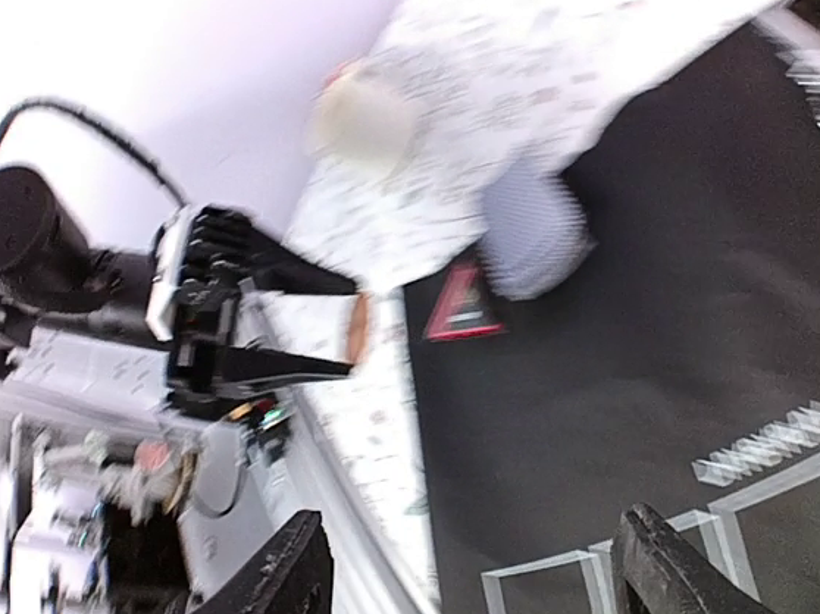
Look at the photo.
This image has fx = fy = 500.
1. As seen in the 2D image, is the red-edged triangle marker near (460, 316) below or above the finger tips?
The red-edged triangle marker near (460, 316) appears above the finger tips in the 2D image.
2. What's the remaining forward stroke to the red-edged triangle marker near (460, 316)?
About 26.8 cm along the axis.
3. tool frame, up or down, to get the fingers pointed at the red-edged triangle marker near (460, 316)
Move down.
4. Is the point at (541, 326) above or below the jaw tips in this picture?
In the picture, the point at (541, 326) is above the jaw tips.
